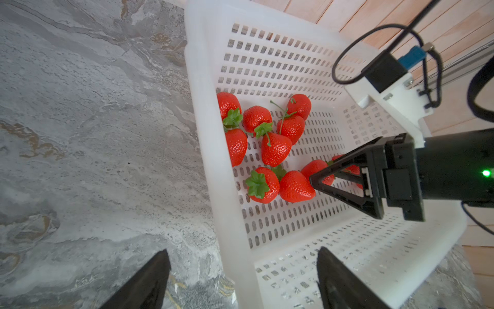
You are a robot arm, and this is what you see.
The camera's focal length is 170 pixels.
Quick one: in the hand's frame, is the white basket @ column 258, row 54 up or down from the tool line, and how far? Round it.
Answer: up 0.10 meters
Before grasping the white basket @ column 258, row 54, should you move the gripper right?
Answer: yes
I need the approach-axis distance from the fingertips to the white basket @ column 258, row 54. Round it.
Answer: 0.16 meters
